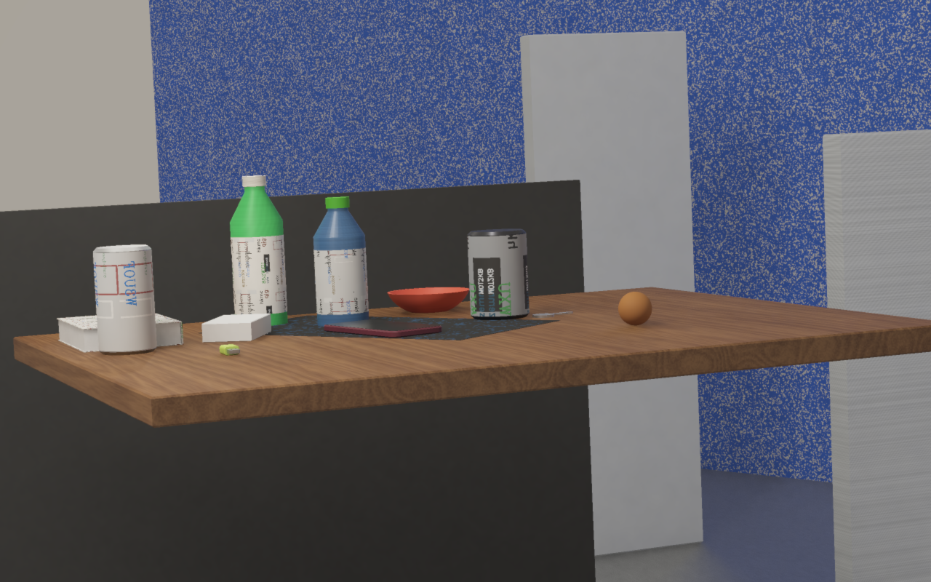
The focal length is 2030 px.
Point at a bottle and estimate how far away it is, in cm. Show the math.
Position in the image: (258, 254)
Edges: (231, 252), (283, 249)
Size in pixels = √((283 − 231)² + (252 − 249)²) = 52 px
Physical size ≈ 6.6 cm
Depth = focal length × physical size / size in pixels = 2030 × 6.6 / 52 = 257.7 cm
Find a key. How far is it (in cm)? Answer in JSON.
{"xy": [549, 314], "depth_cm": 254.7}
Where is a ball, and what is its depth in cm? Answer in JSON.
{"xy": [635, 308], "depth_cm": 237.5}
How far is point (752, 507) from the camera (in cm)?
549.4
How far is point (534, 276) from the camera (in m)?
3.141
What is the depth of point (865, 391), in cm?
407.5
